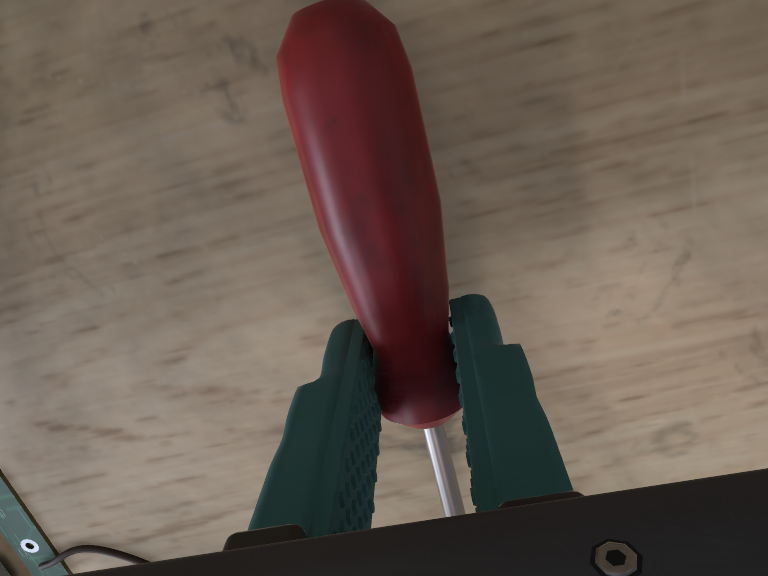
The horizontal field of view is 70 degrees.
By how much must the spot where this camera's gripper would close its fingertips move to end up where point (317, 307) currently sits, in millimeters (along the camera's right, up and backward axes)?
(-30, 8, -21)

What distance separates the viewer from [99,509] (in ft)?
0.70

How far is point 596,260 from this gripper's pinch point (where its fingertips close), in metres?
0.06

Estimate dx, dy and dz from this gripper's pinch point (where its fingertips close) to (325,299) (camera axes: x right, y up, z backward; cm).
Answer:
(-2.7, 1.0, -1.9)

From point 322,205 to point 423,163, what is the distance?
2.4cm

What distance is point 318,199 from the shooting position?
0.396 feet

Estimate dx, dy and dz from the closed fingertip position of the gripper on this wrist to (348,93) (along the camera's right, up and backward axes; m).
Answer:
(-0.016, 0.053, 0.043)

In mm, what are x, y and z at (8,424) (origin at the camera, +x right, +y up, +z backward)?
(-136, -50, -199)

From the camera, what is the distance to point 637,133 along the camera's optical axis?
146 mm

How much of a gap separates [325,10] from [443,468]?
0.11 m

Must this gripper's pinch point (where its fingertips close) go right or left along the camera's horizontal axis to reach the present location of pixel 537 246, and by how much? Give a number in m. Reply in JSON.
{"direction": "right", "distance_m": 0.036}

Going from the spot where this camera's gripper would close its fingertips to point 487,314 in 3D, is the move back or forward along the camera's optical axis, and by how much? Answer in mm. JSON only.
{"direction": "back", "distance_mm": 19}

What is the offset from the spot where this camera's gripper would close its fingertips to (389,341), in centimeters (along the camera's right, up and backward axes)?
(-0.7, 0.1, 2.2)

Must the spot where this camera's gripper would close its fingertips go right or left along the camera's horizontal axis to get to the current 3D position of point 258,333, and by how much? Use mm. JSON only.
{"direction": "left", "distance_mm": 49}

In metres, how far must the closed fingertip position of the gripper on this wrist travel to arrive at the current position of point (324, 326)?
0.04

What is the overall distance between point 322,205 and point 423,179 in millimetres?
23

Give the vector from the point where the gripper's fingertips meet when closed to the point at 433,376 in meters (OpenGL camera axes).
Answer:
(0.003, -0.007, 0.021)

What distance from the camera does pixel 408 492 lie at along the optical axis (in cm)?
20.1

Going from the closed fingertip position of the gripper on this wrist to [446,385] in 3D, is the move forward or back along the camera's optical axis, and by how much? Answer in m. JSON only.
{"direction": "back", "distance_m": 0.020}

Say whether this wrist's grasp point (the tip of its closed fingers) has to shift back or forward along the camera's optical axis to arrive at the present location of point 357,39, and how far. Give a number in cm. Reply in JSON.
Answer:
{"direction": "back", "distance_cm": 4.4}
